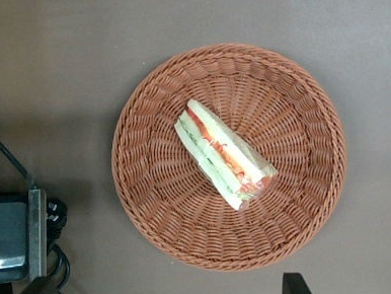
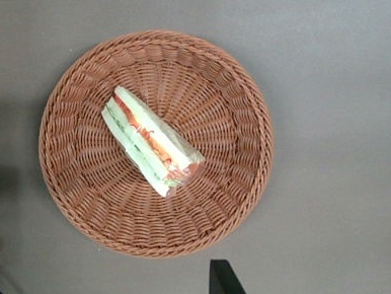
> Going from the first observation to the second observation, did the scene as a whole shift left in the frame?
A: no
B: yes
B
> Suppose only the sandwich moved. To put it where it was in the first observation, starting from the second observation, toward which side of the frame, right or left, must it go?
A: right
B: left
A
